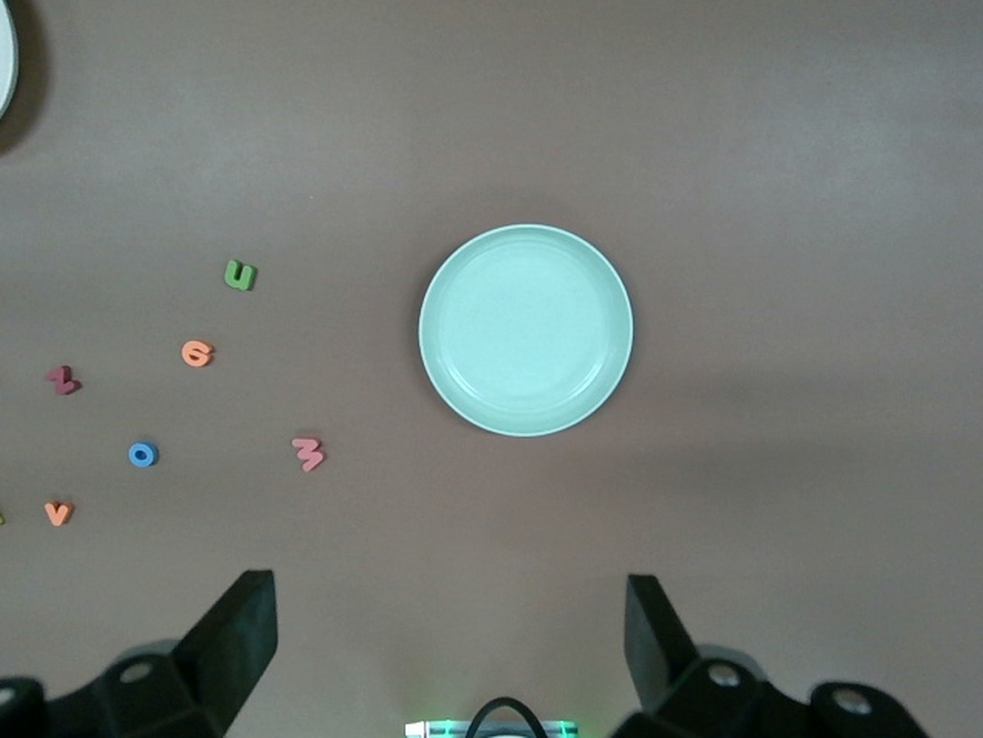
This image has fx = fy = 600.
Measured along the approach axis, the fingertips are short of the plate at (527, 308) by 41.3 cm.
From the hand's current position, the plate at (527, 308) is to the right.
